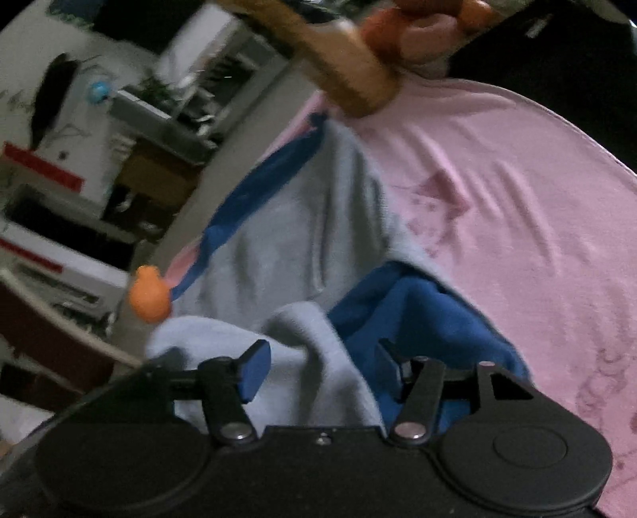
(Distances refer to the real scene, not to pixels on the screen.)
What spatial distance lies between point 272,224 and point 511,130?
276 millimetres

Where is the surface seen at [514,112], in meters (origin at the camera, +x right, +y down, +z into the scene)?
(0.161, -0.137, 0.183)

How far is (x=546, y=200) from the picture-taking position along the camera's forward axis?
0.153 m

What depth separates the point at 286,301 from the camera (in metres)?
0.292

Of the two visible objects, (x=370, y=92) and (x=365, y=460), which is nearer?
(x=365, y=460)

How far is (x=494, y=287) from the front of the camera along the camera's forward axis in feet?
0.545

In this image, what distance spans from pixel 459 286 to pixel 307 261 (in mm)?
150

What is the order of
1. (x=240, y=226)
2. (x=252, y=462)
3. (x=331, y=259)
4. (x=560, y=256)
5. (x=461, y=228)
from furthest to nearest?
(x=240, y=226) → (x=331, y=259) → (x=461, y=228) → (x=560, y=256) → (x=252, y=462)

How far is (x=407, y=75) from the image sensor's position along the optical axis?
268mm

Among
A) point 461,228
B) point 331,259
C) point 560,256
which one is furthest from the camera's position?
point 331,259

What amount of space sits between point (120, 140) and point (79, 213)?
1673 mm

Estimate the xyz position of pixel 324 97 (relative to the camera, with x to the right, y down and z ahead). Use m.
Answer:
(0.000, -0.260, 0.377)

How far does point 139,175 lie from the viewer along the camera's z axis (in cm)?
179.6

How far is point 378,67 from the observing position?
26.5 cm

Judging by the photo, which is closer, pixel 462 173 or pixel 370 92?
pixel 462 173

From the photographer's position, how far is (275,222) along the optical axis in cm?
34.5

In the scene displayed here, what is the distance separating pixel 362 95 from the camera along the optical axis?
28.5cm

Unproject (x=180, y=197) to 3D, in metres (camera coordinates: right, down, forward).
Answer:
(-1.129, -0.607, 2.060)

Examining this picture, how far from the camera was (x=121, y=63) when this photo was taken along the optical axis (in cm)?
135.2

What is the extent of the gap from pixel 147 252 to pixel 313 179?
289.1 cm

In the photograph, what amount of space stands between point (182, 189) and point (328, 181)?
2.123 metres

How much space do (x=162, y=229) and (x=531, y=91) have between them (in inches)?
102.47
